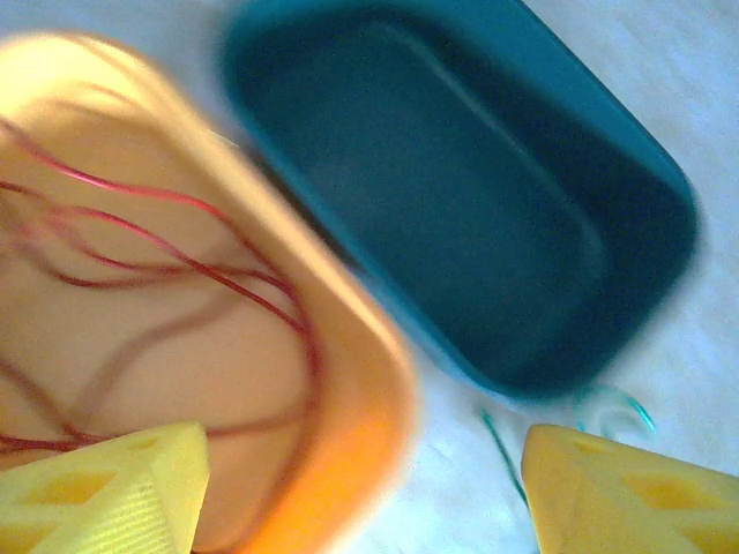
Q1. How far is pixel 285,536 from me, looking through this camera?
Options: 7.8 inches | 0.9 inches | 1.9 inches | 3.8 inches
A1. 7.8 inches

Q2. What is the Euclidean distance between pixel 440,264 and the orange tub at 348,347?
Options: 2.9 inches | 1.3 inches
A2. 2.9 inches

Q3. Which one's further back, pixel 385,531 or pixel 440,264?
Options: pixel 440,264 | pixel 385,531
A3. pixel 440,264

